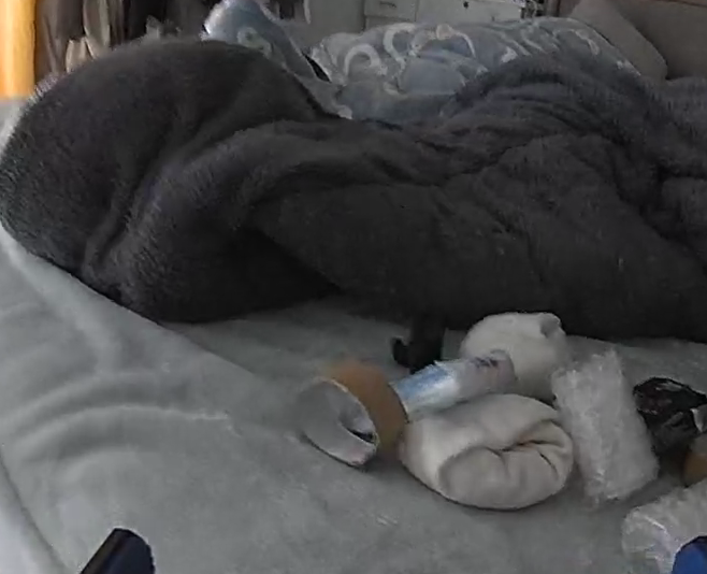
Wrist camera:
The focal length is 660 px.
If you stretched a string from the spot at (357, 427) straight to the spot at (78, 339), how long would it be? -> About 202 millimetres, straight-line.
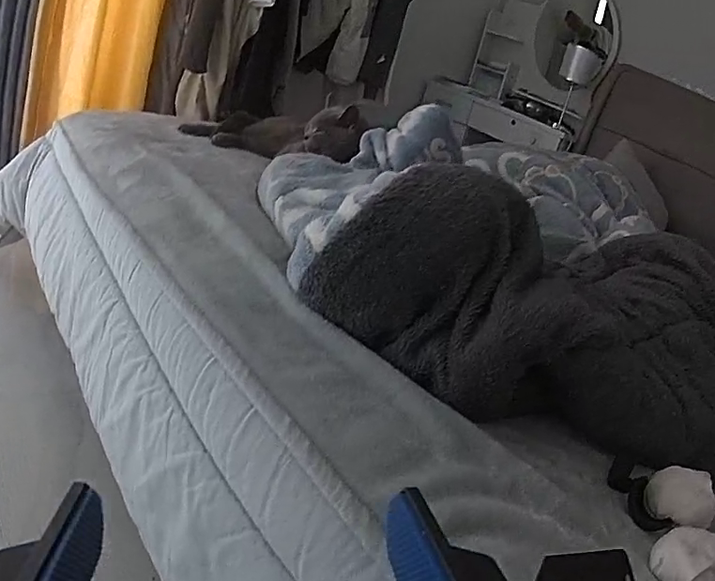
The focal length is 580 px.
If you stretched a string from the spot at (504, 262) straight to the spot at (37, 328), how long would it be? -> About 986 millimetres, straight-line.
